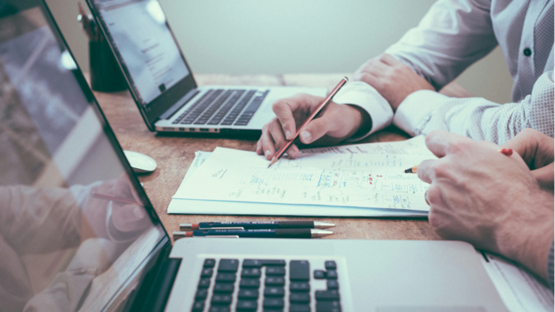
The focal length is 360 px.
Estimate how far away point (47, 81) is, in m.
0.235
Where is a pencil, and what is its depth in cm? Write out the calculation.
Position in the image: (502, 151)
Opposite edges: (404, 171), (512, 150)
Span in pixels = √((512 − 404)² + (171 − 150)²) = 110 px
Actual span ≈ 9.4 cm
Distance = focal length × actual span / span in pixels = 360 × 9.4 / 110 = 30.8 cm
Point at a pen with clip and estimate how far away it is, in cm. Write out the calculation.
Position in the image: (255, 233)
Opposite edges: (173, 233), (333, 233)
Span in pixels = 333 − 173 = 160 px
Actual span ≈ 13.8 cm
Distance = focal length × actual span / span in pixels = 360 × 13.8 / 160 = 31.1 cm
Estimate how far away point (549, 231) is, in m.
0.268
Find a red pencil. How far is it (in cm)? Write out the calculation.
Position in the image: (308, 120)
Opposite edges: (268, 167), (346, 77)
Span in pixels = √((346 − 268)² + (167 − 77)²) = 119 px
Actual span ≈ 15.2 cm
Distance = focal length × actual span / span in pixels = 360 × 15.2 / 119 = 46.0 cm
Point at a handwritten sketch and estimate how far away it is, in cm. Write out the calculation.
Position in the image: (316, 177)
Opposite edges: (182, 184), (433, 157)
Span in pixels = √((433 − 182)² + (184 − 157)²) = 252 px
Actual span ≈ 27.7 cm
Distance = focal length × actual span / span in pixels = 360 × 27.7 / 252 = 39.6 cm
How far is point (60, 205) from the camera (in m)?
0.226
